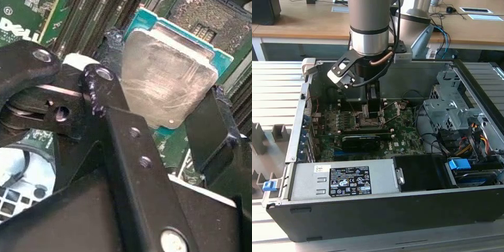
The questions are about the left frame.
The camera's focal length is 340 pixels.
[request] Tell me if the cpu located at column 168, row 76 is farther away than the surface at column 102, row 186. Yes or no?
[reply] Yes
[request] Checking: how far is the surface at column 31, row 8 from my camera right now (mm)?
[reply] 201 mm
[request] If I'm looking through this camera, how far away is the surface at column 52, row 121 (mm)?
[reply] 105 mm
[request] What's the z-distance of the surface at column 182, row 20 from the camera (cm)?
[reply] 19.7 cm
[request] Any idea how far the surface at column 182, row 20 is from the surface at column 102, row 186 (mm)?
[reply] 148 mm
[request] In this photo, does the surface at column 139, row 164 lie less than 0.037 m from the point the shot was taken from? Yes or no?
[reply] No
